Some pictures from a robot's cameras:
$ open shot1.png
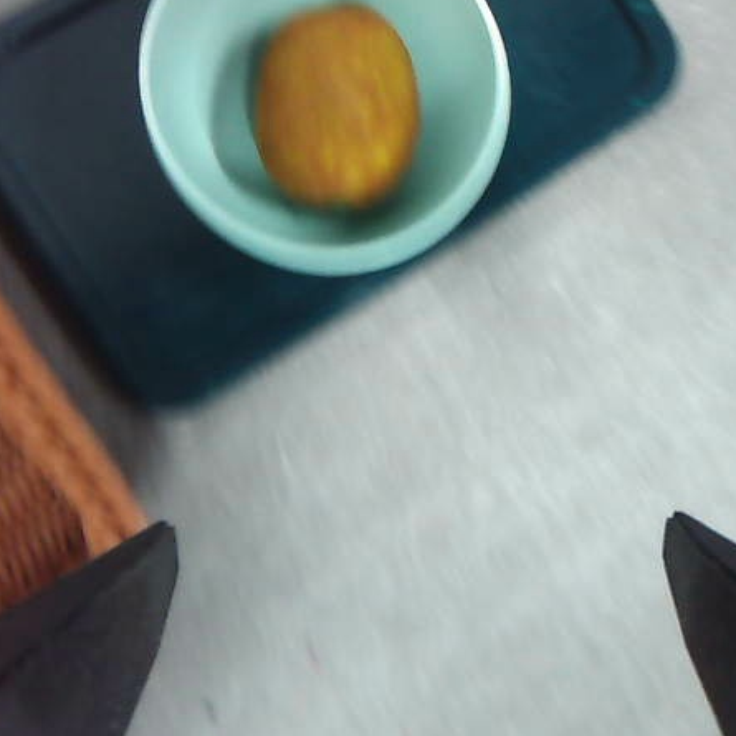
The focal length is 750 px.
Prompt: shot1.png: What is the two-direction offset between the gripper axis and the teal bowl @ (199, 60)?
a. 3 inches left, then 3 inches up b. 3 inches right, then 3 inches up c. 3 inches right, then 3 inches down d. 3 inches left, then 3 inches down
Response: a

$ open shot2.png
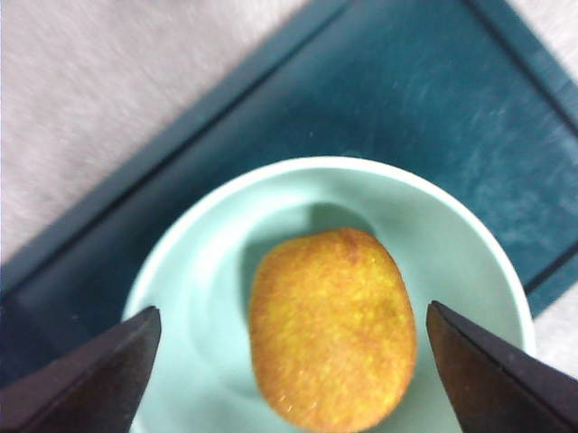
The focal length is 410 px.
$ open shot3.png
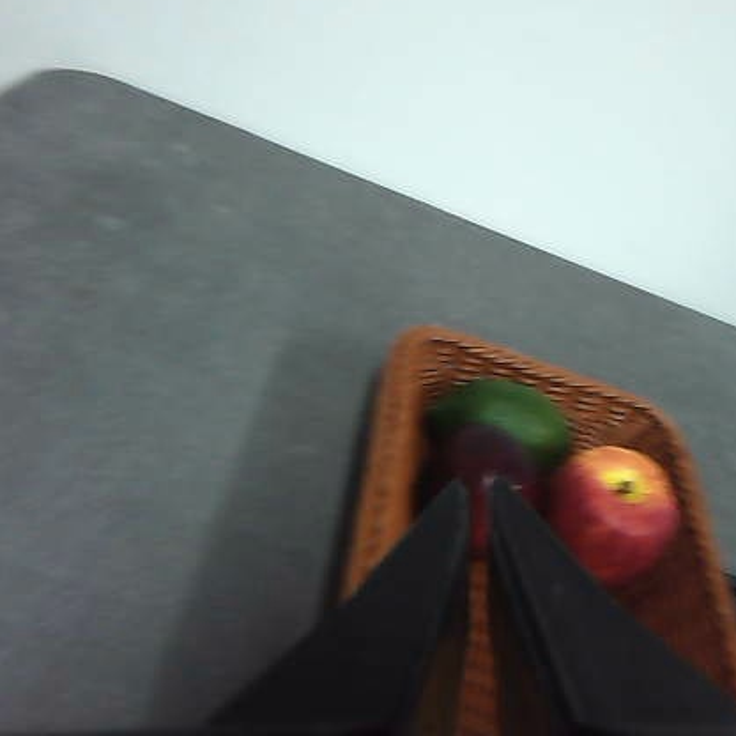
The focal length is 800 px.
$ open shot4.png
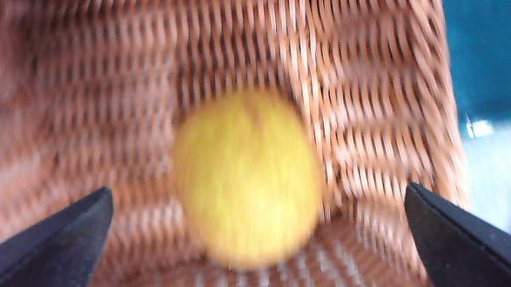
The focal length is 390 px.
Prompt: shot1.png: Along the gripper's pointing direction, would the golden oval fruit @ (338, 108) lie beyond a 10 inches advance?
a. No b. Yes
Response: a

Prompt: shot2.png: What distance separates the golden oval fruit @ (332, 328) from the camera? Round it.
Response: 5 inches

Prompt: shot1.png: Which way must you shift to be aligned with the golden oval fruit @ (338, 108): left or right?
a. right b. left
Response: b

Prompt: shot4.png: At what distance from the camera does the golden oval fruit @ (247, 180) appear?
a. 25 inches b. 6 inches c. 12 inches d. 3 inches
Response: b

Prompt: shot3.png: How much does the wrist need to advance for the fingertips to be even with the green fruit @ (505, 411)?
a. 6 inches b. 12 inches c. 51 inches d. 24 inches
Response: b

